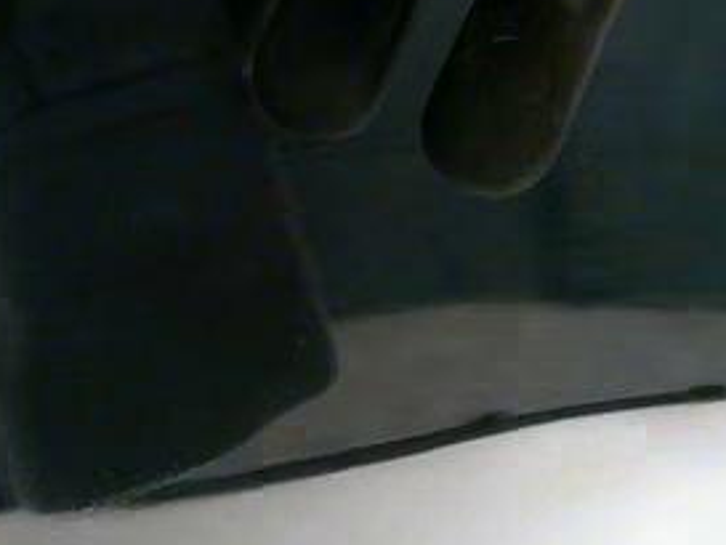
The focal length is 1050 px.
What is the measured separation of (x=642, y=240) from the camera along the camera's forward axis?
297 millimetres

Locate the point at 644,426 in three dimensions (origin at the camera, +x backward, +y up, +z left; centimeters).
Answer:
(-27.9, -3.7, -6.7)

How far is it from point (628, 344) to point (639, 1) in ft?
0.34

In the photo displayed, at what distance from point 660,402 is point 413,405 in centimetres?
6.9

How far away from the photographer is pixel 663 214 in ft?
0.99

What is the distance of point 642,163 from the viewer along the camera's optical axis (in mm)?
304

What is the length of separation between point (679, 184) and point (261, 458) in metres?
0.14

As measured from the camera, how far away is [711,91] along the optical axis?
320mm

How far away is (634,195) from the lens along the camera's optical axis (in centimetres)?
30.0

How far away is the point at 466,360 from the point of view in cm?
26.3

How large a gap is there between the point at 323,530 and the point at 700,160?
15.5 cm

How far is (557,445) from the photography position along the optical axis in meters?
0.27

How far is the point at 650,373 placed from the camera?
0.936 feet

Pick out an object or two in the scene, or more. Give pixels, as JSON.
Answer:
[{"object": "shorts", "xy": [102, 304]}]

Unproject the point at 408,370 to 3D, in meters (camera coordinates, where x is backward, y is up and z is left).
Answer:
(-0.256, -0.023, -0.010)
